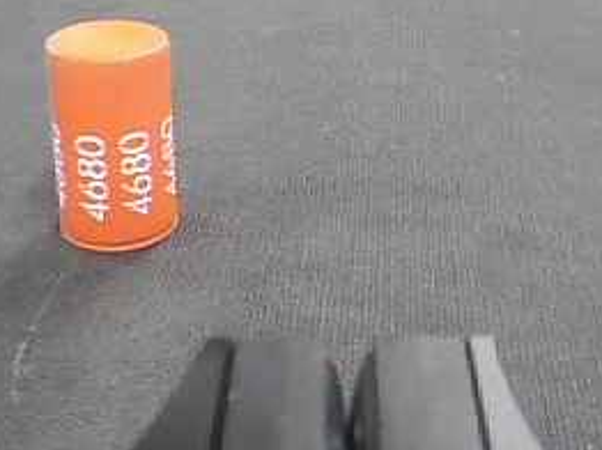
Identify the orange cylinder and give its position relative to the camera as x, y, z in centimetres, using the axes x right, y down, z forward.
(-8.0, 0.1, 41.1)
